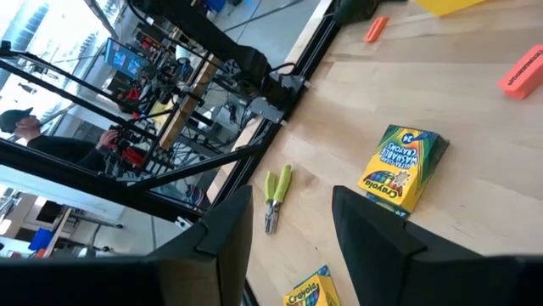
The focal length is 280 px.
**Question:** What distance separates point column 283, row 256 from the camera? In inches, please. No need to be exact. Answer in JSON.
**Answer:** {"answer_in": 19}

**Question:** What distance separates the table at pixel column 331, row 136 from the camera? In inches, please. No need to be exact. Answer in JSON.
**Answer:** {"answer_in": 20}

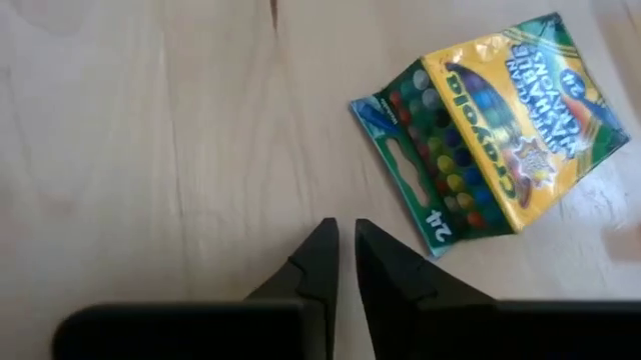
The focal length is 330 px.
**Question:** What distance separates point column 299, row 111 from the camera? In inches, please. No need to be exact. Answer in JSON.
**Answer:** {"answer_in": 5}

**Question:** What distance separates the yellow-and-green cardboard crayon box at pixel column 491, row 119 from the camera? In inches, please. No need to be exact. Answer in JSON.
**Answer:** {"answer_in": 5}

